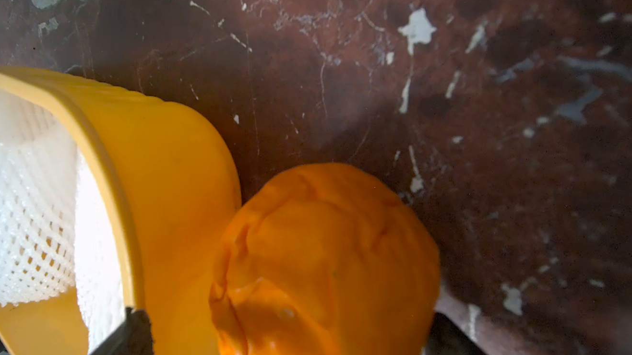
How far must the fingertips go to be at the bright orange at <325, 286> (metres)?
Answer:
About 0.028 m.
